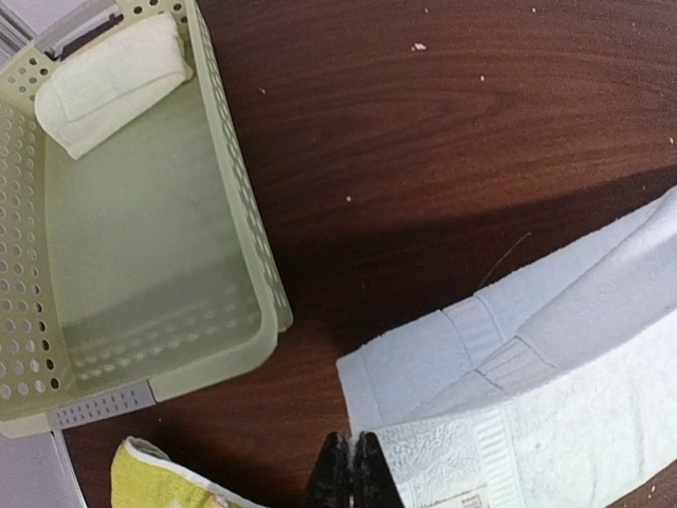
Q: Range to the spot at pixel (169, 336) (mm)? Format: JSON
A: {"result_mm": 216}
Q: Given the spot at pixel (434, 483) and the spot at pixel (482, 217), return the one closer to the camera. Format: JSON
A: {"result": "spot at pixel (434, 483)"}
Q: Any idea how far the spot at pixel (169, 336) is from the spot at pixel (497, 191) (mm)? Format: JSON
A: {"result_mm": 240}
Q: Find the real distance, not the image one, between the spot at pixel (186, 286) and the spot at pixel (604, 363). In mm, please. Format: JSON
A: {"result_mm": 285}
